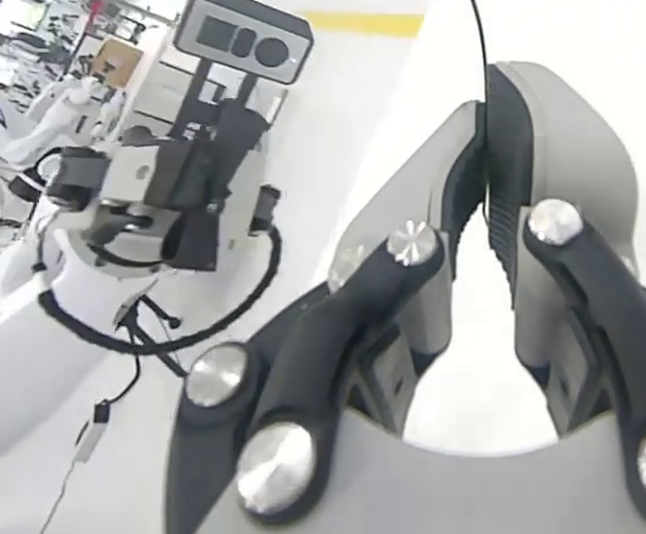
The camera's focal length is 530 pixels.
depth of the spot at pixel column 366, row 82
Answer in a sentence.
In this image, the depth of the spot at pixel column 366, row 82 is roughly 88.4in.
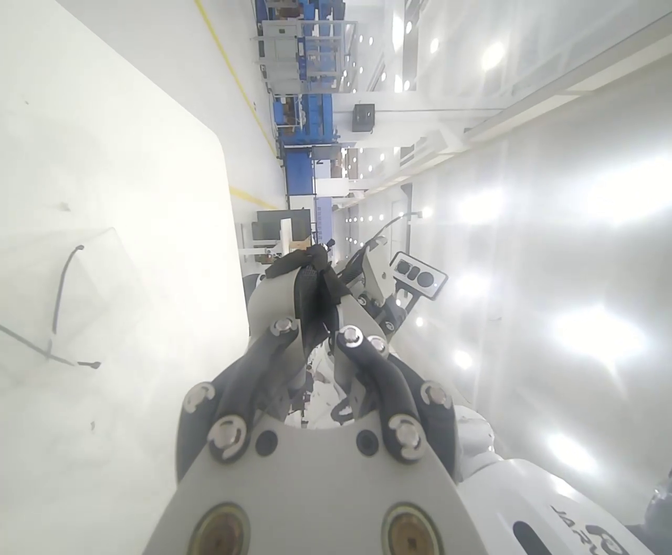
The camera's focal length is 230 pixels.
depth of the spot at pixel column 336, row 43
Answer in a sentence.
In this image, the depth of the spot at pixel column 336, row 43 is roughly 175.7in.
